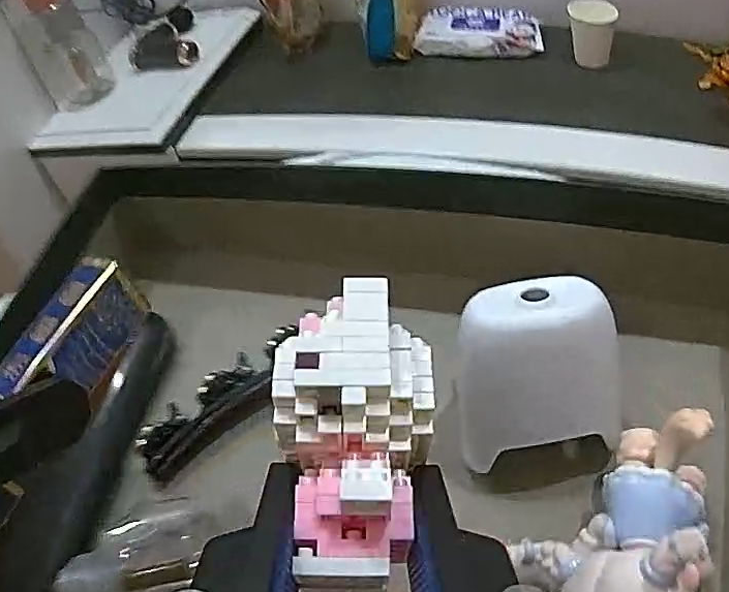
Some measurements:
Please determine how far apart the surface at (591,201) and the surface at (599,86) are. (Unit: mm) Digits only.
726

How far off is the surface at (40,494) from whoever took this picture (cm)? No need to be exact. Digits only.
21

